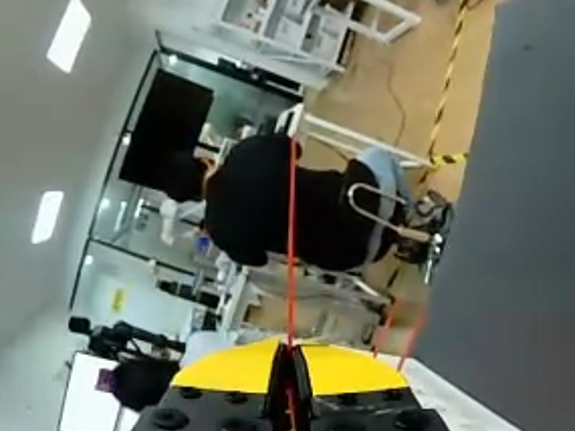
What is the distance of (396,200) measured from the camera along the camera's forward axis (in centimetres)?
157.0

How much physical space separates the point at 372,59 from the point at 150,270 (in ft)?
13.149

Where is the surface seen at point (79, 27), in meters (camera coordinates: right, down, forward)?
(-1.919, -1.664, 3.274)

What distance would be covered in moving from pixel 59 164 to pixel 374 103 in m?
3.336

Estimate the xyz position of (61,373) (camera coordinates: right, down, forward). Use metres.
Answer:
(-2.447, 1.811, 3.980)

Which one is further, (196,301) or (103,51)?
(196,301)

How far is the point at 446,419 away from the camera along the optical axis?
290mm

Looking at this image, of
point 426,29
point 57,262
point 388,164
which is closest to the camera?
point 388,164

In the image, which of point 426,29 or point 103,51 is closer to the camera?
point 426,29

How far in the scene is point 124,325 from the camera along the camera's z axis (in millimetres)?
3285

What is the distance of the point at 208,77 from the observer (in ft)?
18.622

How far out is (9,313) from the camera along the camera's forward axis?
12.732 ft

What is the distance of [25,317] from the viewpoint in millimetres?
4429

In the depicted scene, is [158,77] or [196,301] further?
[196,301]

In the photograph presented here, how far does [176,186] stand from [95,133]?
404.3 cm

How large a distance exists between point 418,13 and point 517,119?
2818 mm

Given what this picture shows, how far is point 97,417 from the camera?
2226 mm

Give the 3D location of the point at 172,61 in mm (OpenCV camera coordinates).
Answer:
(-1612, -2110, 5480)

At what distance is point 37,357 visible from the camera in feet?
13.241

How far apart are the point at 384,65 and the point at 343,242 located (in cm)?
218.3

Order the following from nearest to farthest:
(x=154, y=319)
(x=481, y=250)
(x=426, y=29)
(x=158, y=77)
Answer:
(x=481, y=250) < (x=158, y=77) < (x=426, y=29) < (x=154, y=319)

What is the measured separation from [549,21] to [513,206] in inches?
8.47

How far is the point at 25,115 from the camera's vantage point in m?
2.966
